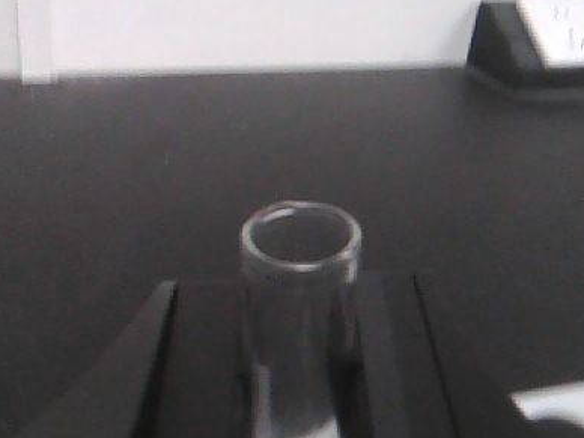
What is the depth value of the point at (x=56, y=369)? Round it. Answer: 13 in
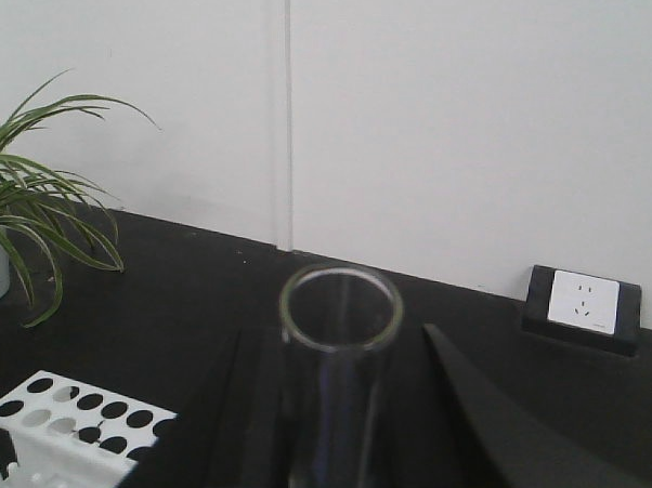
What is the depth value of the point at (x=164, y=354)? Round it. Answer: 28 in
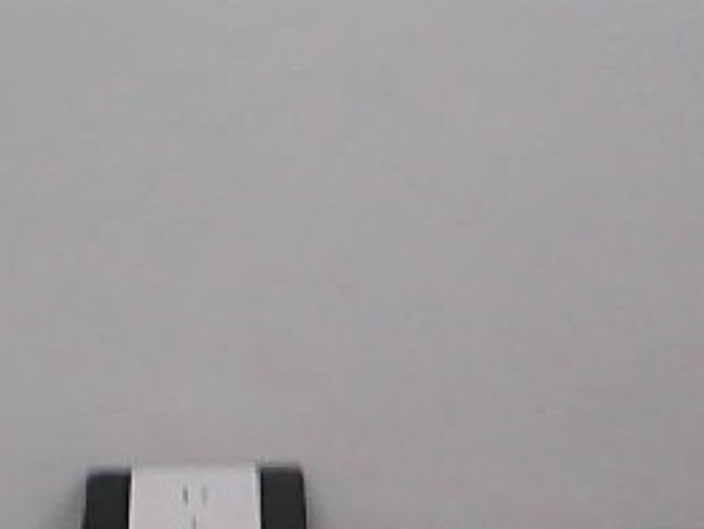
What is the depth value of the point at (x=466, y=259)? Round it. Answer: 35 in
